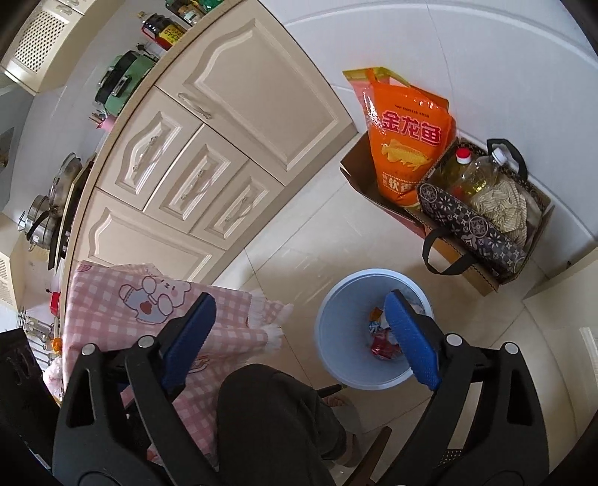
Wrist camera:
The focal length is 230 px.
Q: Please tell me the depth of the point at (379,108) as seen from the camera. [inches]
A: Around 19.4 inches.
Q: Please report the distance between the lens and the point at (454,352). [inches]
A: Estimated at 2.4 inches.
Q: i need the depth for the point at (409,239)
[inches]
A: About 26.9 inches from the camera.
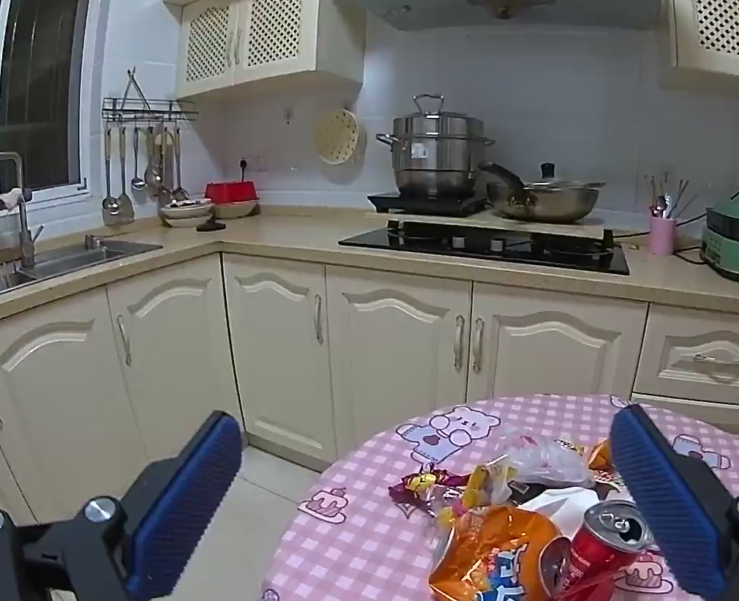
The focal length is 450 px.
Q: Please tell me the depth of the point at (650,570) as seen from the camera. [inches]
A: Around 11.4 inches.
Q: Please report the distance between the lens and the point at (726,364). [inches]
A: Estimated at 30.2 inches.
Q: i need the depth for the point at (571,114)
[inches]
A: About 49.9 inches from the camera.
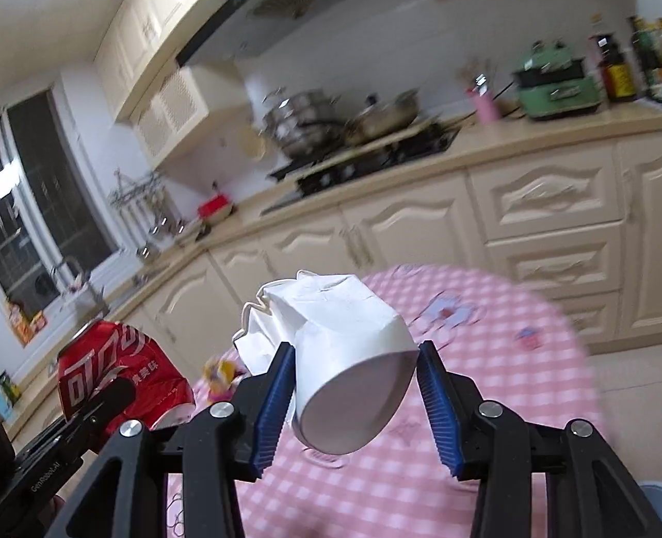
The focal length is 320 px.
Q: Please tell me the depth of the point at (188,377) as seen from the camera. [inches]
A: Around 50.7 inches.
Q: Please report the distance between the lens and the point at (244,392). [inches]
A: Estimated at 3.4 inches.
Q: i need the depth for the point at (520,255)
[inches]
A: About 29.9 inches from the camera.
